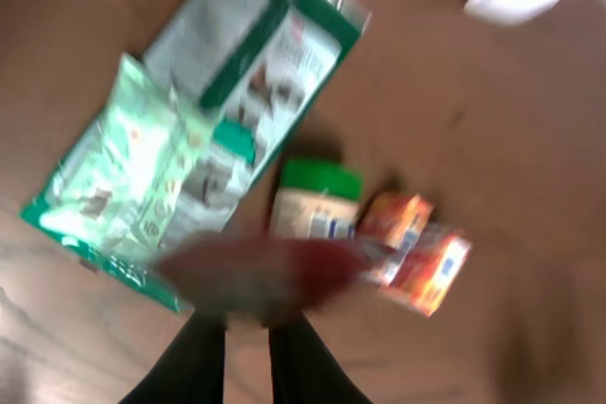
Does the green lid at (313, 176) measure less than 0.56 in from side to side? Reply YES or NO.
NO.

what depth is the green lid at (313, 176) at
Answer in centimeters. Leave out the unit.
33

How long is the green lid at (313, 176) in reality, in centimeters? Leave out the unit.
6

